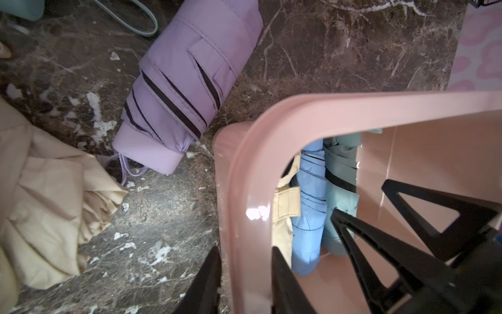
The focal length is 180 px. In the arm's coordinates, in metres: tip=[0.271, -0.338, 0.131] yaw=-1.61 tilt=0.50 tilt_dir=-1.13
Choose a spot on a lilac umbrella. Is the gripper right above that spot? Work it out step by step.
Lilac umbrella: at (184, 89)
Spot straight below the gripper: (245, 256)
Offset right in the picture ~ -0.015 m
Offset up in the picture ~ 0.085 m
Picture right, in the arm's axes = (cos(yaw), sin(yaw)) = (cos(-1.61), sin(-1.61)) = (-0.039, -0.999)
Picture up, in the arm's axes = (-sin(yaw), cos(yaw)) = (0.999, -0.039)
Move = offset right * picture right + offset up * picture up = -0.015 * (-0.039, -0.999) + 0.085 * (0.999, -0.039) = (0.086, 0.012) m
Target = tip + move = (0.271, -0.338) + (0.086, 0.012) = (0.357, -0.326) m
Distance to move = sqrt(0.086**2 + 0.012**2) = 0.087 m
Lined up (within 0.02 m)? 0.087 >= 0.02, so no
